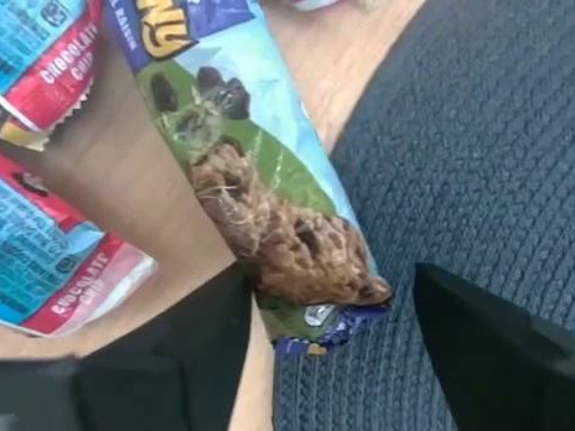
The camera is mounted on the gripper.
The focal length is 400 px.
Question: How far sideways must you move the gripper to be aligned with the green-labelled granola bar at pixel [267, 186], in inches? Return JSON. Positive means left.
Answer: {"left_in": 0.6}

